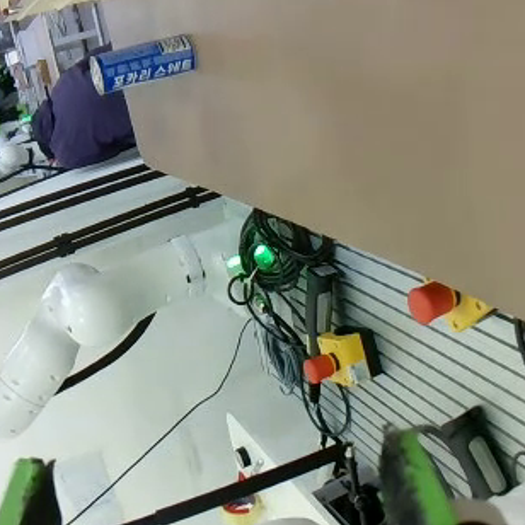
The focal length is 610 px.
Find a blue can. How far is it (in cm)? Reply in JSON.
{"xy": [142, 65], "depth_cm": 76.4}
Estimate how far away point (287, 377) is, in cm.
121.1
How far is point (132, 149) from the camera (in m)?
2.34
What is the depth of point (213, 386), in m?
1.89
